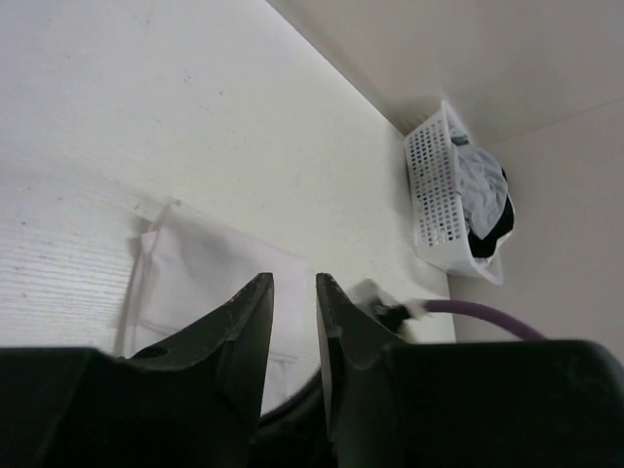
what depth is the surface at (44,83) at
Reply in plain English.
Depth: 0.269 metres.
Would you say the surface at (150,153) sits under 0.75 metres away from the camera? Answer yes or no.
yes
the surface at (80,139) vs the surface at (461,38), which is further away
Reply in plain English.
That's the surface at (461,38).
